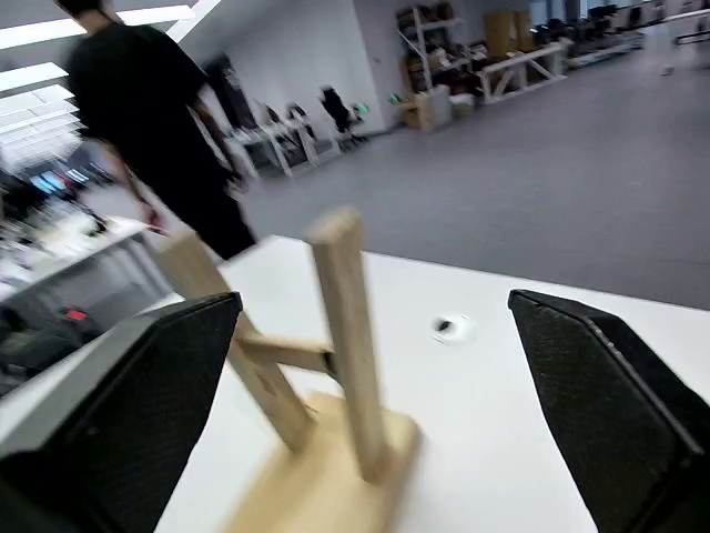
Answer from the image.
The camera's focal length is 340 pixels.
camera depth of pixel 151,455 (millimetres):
62
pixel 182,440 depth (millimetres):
70
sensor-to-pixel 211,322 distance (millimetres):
85
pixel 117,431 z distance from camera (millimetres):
55
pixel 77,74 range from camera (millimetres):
1042
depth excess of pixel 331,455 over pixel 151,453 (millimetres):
245
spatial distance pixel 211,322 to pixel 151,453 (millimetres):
31
